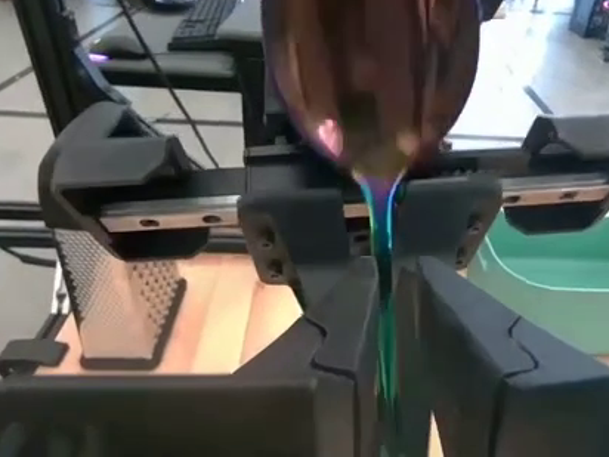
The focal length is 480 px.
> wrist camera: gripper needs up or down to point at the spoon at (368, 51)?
up
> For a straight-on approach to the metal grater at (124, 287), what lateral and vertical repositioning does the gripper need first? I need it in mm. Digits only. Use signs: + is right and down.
[-217, 172]
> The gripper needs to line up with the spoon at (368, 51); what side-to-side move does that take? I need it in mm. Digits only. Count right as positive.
-8
